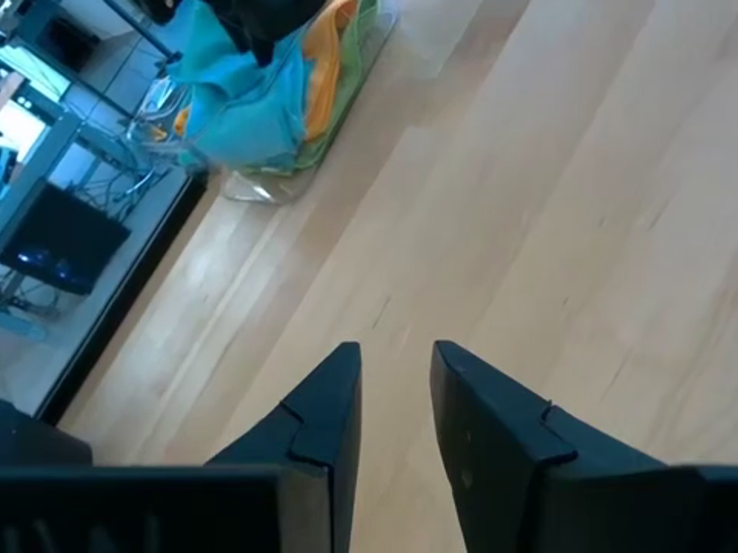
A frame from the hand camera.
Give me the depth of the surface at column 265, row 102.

Approximately 39.5 centimetres.

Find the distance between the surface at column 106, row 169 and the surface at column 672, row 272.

346.2 centimetres or so.

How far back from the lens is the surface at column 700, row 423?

Roughly 20.5 centimetres from the viewpoint.

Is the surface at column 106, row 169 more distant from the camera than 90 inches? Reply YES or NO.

YES

